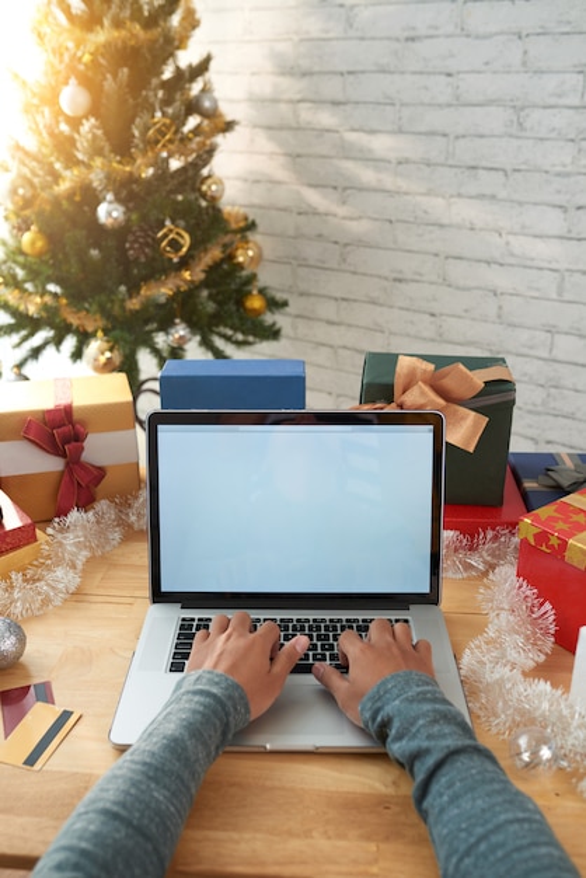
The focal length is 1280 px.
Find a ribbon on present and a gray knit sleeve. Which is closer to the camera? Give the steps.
Ribbon on present: at (443, 394), depth ≈ 156.6 cm
Gray knit sleeve: at (150, 786), depth ≈ 115.4 cm
Comparison: 115.4 < 156.6
Answer: gray knit sleeve
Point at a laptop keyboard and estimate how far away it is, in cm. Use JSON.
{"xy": [289, 629], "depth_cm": 140.4}
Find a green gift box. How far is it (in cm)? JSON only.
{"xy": [459, 413], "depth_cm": 155.5}
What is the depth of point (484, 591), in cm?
150.3
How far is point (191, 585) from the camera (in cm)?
144.2
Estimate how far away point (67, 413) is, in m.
1.632
